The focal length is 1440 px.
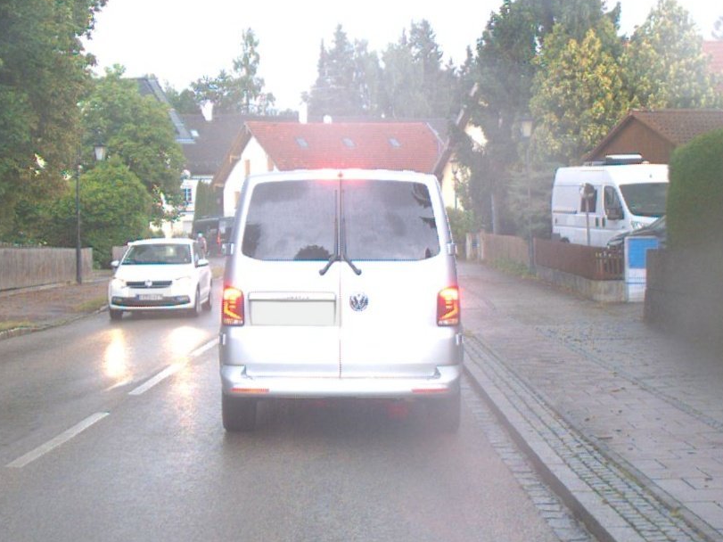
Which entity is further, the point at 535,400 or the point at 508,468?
the point at 535,400

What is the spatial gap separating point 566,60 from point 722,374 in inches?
1178

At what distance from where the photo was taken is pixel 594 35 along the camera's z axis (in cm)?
4261

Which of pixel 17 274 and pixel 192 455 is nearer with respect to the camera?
pixel 192 455

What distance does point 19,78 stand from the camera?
33.2 meters

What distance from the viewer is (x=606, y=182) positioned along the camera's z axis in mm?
34072

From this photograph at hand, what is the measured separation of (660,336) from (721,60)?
34.5m

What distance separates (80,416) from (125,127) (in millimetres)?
55463

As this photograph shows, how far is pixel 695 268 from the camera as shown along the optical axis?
19126mm

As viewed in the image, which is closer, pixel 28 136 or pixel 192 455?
pixel 192 455

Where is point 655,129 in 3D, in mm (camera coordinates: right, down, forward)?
(7398, -3403, 36346)

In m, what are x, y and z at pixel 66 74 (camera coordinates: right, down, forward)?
(-6.97, -4.41, 33.67)

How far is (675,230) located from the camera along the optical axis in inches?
817

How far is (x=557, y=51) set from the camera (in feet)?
142

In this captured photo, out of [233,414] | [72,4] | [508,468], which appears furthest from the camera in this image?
[72,4]

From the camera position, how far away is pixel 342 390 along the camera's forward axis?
10.3m

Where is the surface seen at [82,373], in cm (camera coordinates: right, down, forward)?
(-312, 110, 1606)

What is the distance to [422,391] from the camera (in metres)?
10.4

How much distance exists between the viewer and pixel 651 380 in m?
13.6

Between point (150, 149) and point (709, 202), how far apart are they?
165 ft

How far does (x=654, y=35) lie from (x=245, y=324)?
3450cm

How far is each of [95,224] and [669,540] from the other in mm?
54859

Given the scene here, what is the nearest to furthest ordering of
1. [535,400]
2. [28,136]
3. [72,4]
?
[535,400] → [28,136] → [72,4]
